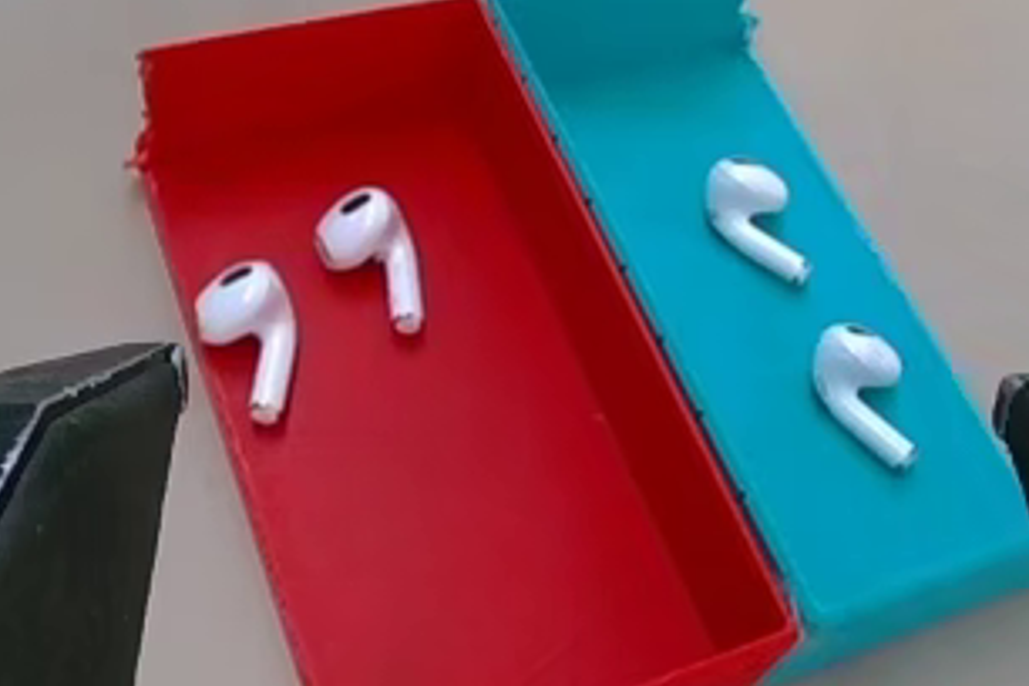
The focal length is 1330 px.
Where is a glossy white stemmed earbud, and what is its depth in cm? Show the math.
Location: (852, 361)
Opposite edges: (849, 322), (869, 449)
Span in the image = sqrt((869 - 849)^2 + (449 - 322)^2) = 129 px
Real span: about 2.6 cm
Depth = focal length * real span / span in the image = 1330 * 2.6 / 129 = 26.8 cm
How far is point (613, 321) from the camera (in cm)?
25.7
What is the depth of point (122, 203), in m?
0.28
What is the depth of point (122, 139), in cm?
28.7
